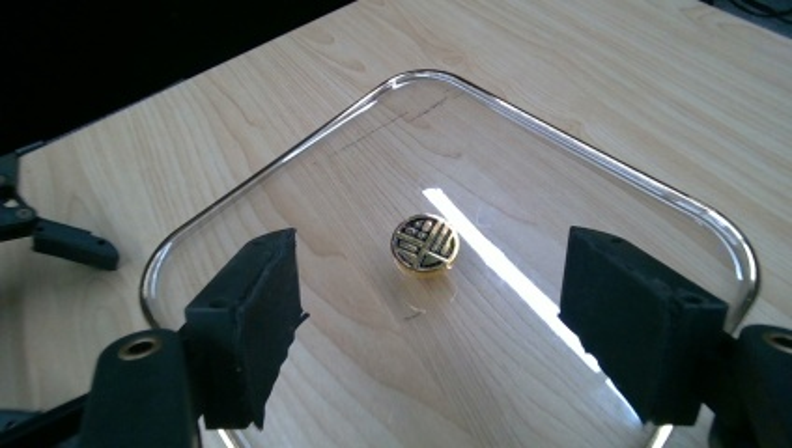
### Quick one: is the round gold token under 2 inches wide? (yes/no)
Yes.

